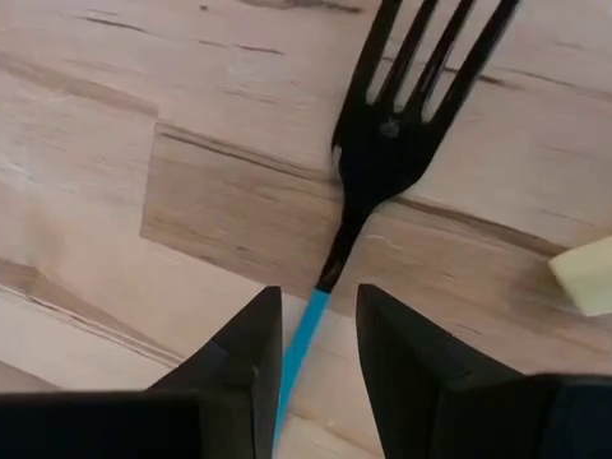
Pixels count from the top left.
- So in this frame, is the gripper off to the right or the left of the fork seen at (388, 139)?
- left
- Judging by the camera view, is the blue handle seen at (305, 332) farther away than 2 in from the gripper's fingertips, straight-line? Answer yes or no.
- no
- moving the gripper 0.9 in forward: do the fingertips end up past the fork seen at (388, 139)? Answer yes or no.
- yes
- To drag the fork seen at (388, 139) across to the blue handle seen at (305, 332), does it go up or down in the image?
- down
